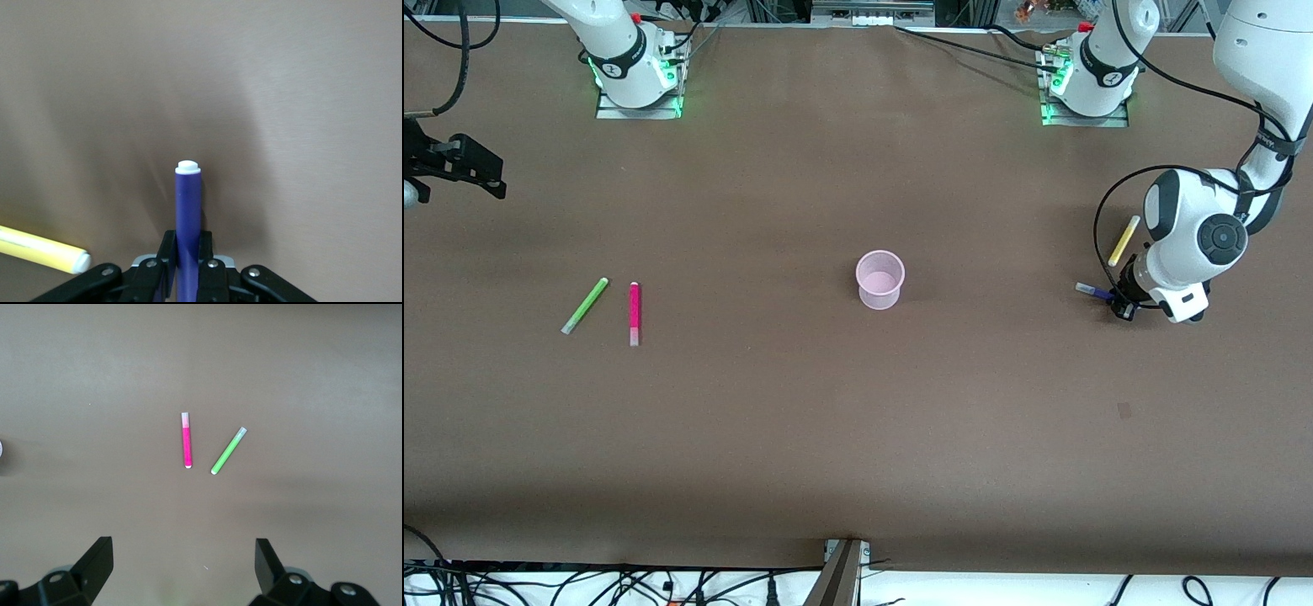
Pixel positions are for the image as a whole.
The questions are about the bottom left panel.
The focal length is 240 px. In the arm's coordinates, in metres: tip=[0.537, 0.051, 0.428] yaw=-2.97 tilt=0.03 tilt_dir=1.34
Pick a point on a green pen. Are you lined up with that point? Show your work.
Green pen: pixel (228, 450)
Where the gripper would land: (198, 454)
Offset right in the picture ~ 0.071 m
Offset up in the picture ~ 0.010 m
Picture right, in the arm's axes = (cos(yaw), sin(yaw)) = (cos(-2.97), sin(-2.97)) = (-0.985, -0.171)
Picture up, in the arm's axes = (-sin(yaw), cos(yaw)) = (0.171, -0.985)
Move = offset right * picture right + offset up * picture up = 0.071 * (-0.985, -0.171) + 0.010 * (0.171, -0.985) = (-0.068, -0.022) m
New position = tip + move = (0.537, 0.051) + (-0.068, -0.022) = (0.469, 0.029) m
Length of the move = sqrt((-0.068)**2 + (-0.022)**2) = 0.071 m
Lined up (within 0.02 m)? 0.071 >= 0.02, so no
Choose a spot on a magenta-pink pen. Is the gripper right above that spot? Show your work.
Magenta-pink pen: pixel (187, 440)
Where the gripper would land: (198, 454)
Offset right in the picture ~ -0.028 m
Offset up in the picture ~ 0.036 m
Picture right, in the arm's axes = (cos(yaw), sin(yaw)) = (cos(-2.97), sin(-2.97)) = (-0.985, -0.171)
Picture up, in the arm's axes = (-sin(yaw), cos(yaw)) = (0.171, -0.985)
Move = offset right * picture right + offset up * picture up = -0.028 * (-0.985, -0.171) + 0.036 * (0.171, -0.985) = (0.034, -0.031) m
New position = tip + move = (0.537, 0.051) + (0.034, -0.031) = (0.571, 0.020) m
Length of the move = sqrt(0.034**2 + (-0.031)**2) = 0.046 m
Lined up (within 0.02 m)? 0.046 >= 0.02, so no
